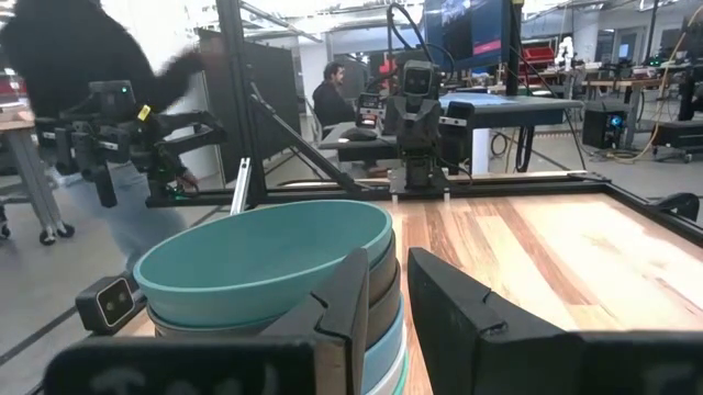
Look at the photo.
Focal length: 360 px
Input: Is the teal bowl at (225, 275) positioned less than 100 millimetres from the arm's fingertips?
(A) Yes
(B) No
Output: (B)
